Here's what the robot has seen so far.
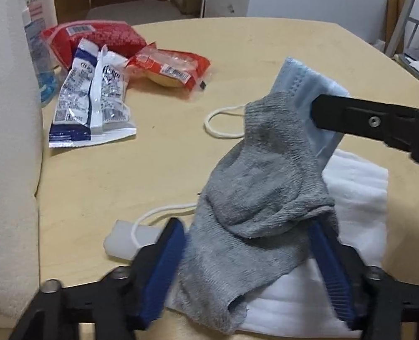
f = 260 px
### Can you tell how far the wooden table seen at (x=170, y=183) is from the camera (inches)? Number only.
6.9

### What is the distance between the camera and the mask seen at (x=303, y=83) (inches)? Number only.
4.8

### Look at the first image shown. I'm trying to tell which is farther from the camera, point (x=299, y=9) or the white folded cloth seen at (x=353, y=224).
point (x=299, y=9)

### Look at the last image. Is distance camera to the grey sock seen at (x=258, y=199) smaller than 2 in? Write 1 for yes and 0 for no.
0

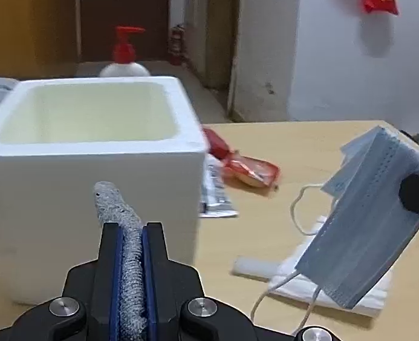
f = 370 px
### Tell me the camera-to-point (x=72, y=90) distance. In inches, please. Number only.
14.5

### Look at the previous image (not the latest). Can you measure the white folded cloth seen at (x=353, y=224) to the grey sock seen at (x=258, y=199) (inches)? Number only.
3.4

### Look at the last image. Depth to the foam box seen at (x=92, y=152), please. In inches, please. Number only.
9.3

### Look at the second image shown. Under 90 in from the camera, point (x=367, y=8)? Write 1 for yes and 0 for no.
1

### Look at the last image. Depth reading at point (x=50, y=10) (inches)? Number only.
77.6

